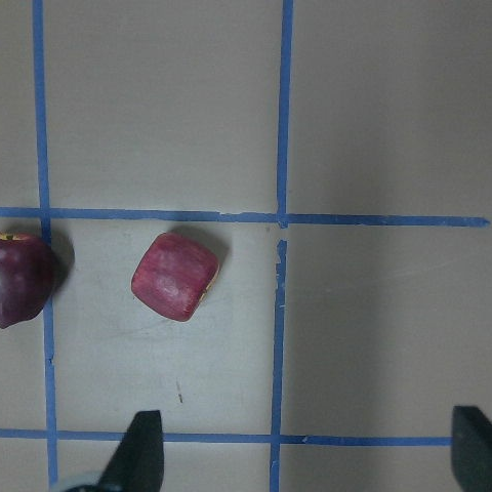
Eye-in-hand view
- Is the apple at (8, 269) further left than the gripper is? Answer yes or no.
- yes
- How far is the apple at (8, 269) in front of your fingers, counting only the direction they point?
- 26.5 centimetres
